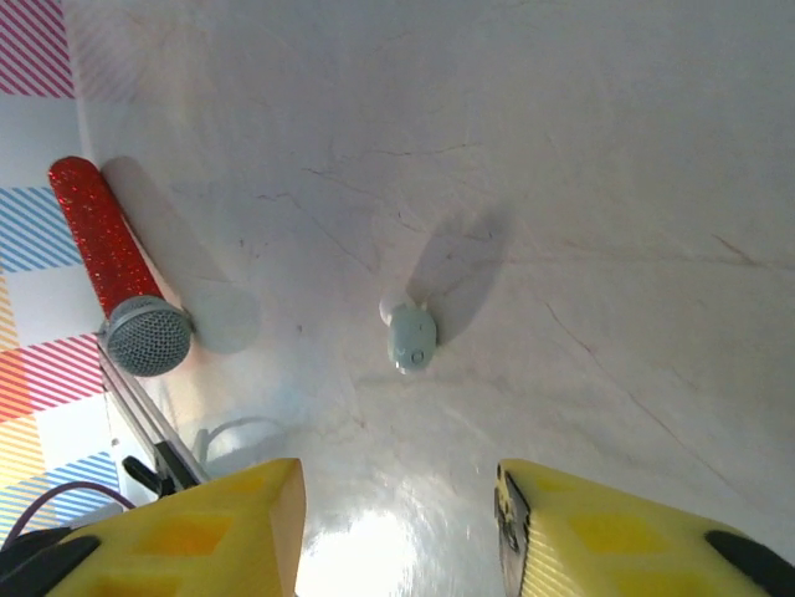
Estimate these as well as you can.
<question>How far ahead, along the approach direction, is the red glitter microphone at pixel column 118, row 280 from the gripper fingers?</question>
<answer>About 9.1in</answer>
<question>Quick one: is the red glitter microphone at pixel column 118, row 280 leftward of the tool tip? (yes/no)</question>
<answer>Yes</answer>
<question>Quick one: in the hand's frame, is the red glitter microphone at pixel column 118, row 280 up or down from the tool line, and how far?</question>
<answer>Down: 2.4in</answer>
